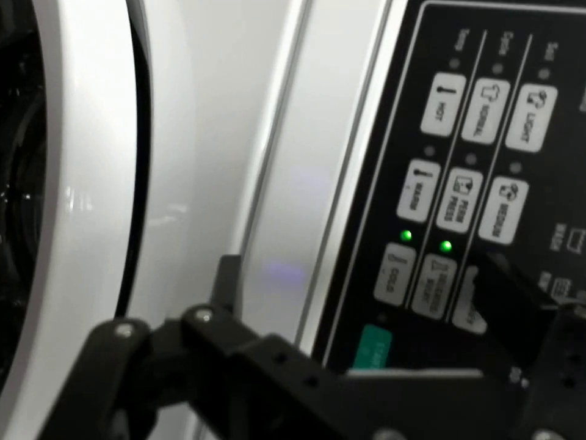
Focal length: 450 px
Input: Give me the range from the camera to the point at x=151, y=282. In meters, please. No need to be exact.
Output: 0.23 meters
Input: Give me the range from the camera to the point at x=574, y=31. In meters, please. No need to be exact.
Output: 0.15 meters
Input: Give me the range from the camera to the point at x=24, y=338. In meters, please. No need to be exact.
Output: 0.22 meters
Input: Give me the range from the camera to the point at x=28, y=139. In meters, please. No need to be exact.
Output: 0.42 meters
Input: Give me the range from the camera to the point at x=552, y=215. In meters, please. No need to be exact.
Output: 0.15 meters
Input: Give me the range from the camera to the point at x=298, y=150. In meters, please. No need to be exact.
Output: 0.19 meters
